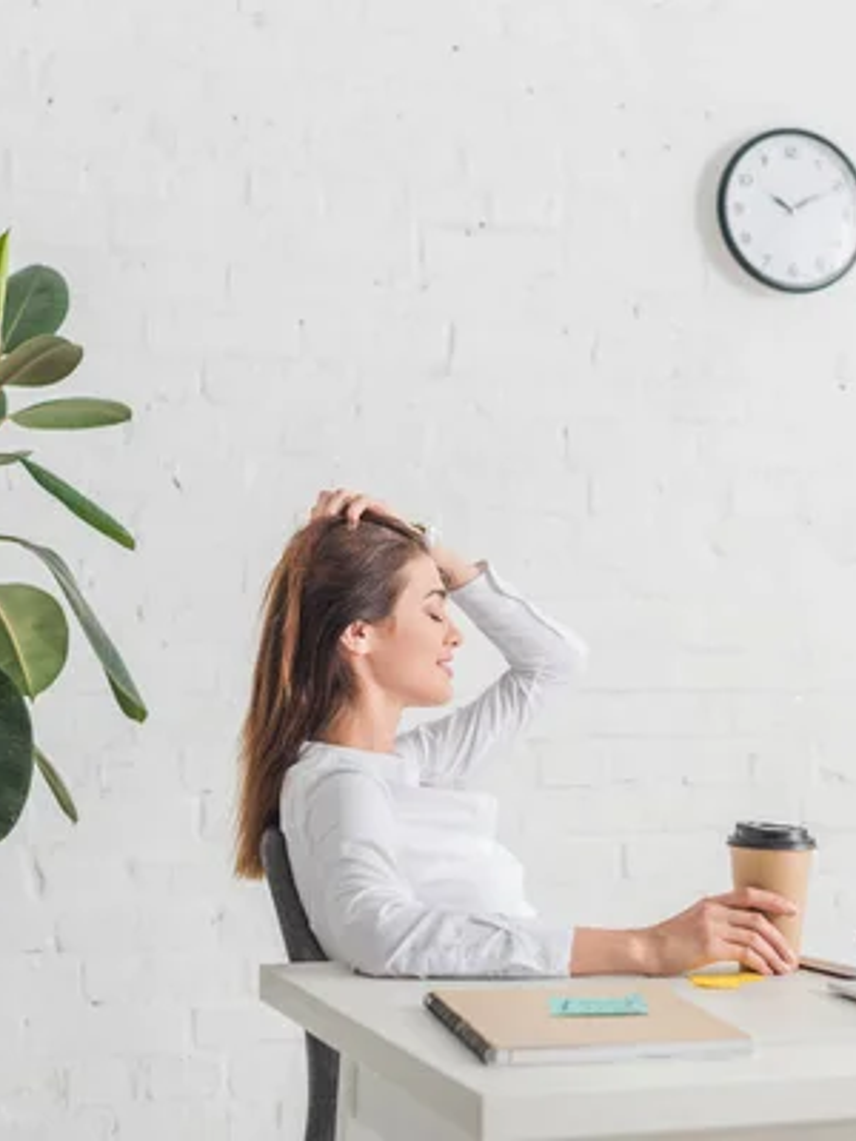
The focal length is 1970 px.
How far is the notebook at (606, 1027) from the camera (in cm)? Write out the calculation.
Endpoints: (444, 1027), (721, 1019)
Real size ≈ 20.1 cm
Apparent size = √((721 - 444)² + (1027 - 1019)²) = 277 px
Depth = focal length × real size / apparent size = 1970 × 20.1 / 277 = 142.9 cm
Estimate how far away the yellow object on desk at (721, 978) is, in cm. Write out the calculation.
Endpoints: (689, 978), (763, 978)
Real size ≈ 6.8 cm
Apparent size = 763 - 689 = 74 px
Depth = focal length × real size / apparent size = 1970 × 6.8 / 74 = 181.0 cm
